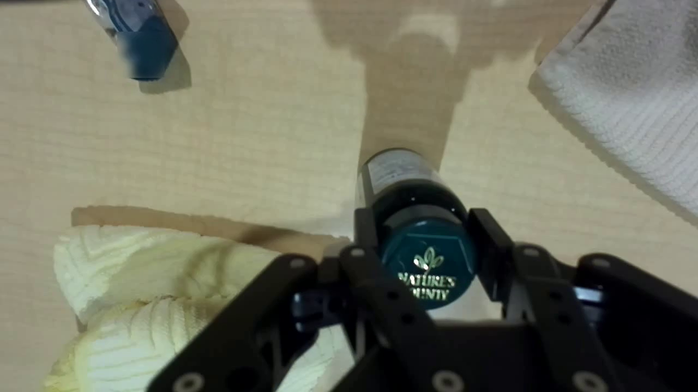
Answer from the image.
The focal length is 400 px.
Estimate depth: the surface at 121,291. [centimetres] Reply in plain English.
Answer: 25.4 cm from the camera.
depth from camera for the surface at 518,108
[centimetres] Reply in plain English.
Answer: It's roughly 23.7 cm from the lens.
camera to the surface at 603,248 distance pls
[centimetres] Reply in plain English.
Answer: That's 26.0 cm.
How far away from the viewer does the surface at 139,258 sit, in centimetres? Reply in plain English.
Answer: Estimated at 26.3 cm.
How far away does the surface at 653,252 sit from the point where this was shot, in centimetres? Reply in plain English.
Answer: Its depth is about 25.8 cm.
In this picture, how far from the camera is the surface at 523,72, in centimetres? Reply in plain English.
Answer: 23.0 cm, roughly.
